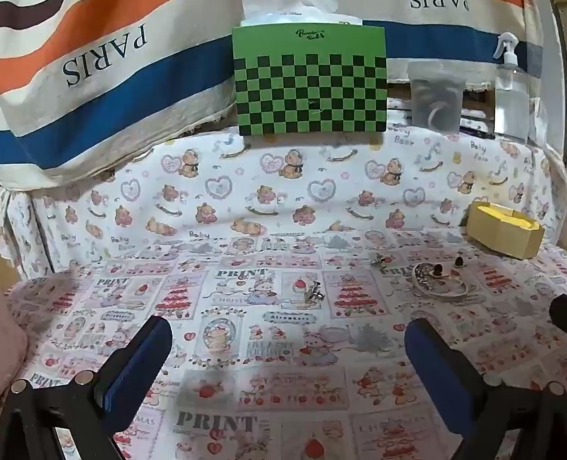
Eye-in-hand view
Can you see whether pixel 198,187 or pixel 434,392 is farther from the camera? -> That would be pixel 198,187.
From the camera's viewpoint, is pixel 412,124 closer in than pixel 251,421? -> No.
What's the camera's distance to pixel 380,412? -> About 13.6 cm from the camera.
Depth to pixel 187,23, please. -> Roughly 25.3 cm from the viewpoint.
